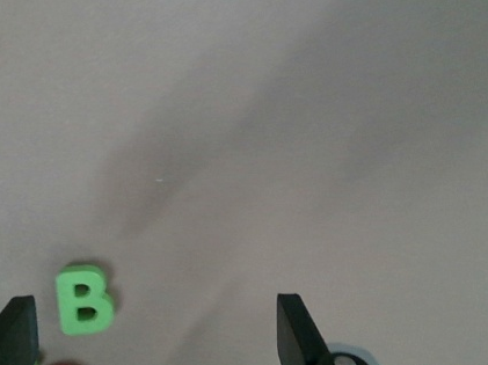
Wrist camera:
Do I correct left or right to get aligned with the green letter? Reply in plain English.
To bring the tool in line with the green letter, nudge it left.

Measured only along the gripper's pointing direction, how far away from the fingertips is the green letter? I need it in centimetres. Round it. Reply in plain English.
Depth-wise, along the approach, the green letter lies in front of the fingers by 5 centimeters.

